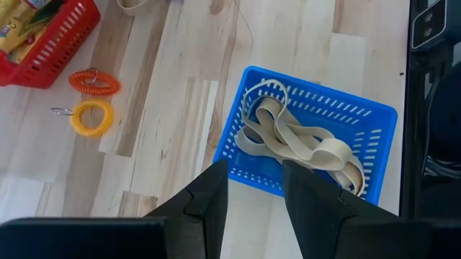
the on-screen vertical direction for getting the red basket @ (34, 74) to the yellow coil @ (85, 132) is down
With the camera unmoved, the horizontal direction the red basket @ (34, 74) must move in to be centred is right.
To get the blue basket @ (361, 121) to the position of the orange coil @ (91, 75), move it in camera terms 32.2 cm left, 6.0 cm up and 4.2 cm forward.
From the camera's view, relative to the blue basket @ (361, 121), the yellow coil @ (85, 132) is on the left.
